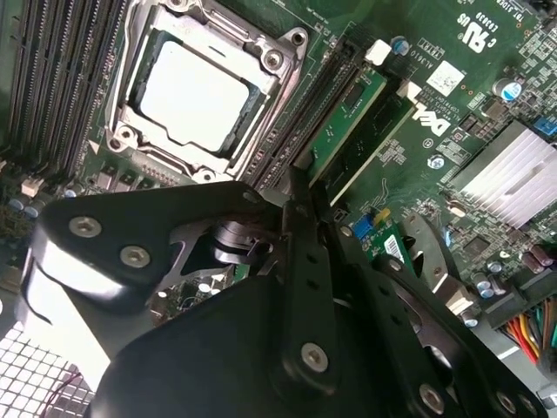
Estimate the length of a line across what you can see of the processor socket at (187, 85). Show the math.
Actual size ≈ 7.6 cm
Endpoints: (123, 66), (279, 113)
Size in the image = √((279 - 123)² + (113 - 66)²) = 163 px
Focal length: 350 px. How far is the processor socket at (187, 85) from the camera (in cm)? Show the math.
Depth = focal length · actual size / size in the image = 350 · 7.6 / 163 = 16.3 cm
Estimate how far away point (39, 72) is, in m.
0.165
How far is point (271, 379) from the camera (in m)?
0.064
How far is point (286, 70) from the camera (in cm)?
15.5
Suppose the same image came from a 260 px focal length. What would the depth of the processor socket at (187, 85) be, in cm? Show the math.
Depth = focal length · actual size / size in the image = 260 · 7.6 / 163 = 12.1 cm
